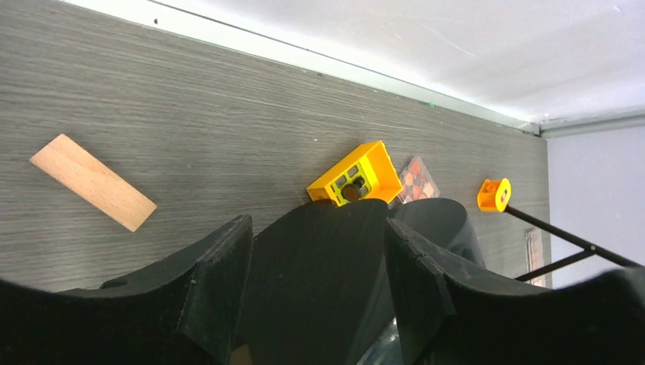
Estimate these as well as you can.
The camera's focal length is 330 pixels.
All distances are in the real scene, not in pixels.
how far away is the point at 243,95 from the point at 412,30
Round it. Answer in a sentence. A string stretched from the point at 412,30 to the point at 243,95 would measure 0.18 m.
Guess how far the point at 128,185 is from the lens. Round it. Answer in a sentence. From the viewpoint of this photo, the point at 128,185 is 0.23 m away.
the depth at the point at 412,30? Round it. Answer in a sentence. From where the picture was taken, the point at 412,30 is about 0.33 m away.
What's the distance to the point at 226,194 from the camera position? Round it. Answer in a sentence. From the viewpoint of this photo, the point at 226,194 is 0.29 m away.
